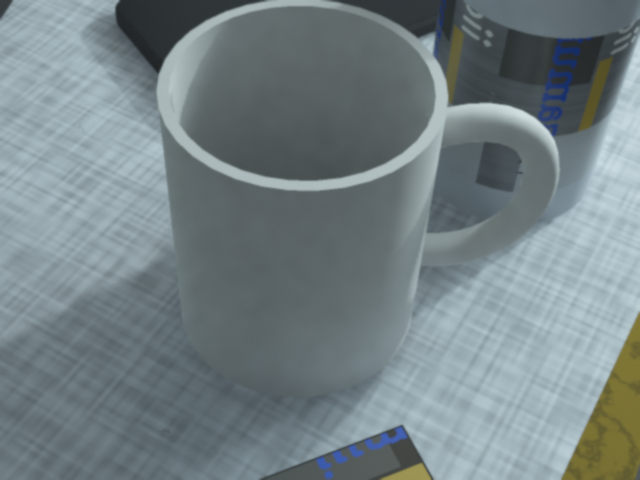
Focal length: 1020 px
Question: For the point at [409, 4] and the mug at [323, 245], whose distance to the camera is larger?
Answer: point at [409, 4]

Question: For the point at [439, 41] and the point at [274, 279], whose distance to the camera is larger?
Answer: point at [439, 41]

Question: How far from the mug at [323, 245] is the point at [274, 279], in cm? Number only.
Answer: 1.8

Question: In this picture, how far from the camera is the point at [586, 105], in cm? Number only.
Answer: 30.4

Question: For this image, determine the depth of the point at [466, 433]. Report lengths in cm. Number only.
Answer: 28.7

